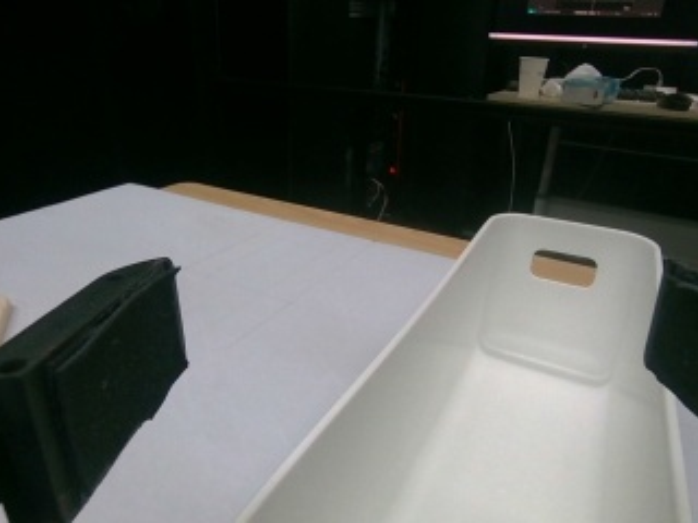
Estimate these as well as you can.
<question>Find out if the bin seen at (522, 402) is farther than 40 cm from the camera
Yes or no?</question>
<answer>No</answer>
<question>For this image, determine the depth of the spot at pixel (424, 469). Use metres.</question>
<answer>0.243</answer>
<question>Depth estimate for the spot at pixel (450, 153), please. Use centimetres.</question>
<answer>182.4</answer>
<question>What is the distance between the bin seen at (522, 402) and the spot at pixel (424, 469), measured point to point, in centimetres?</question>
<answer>8.5</answer>
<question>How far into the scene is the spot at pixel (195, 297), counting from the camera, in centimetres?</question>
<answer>40.4</answer>
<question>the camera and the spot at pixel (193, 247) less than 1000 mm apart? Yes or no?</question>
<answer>Yes</answer>
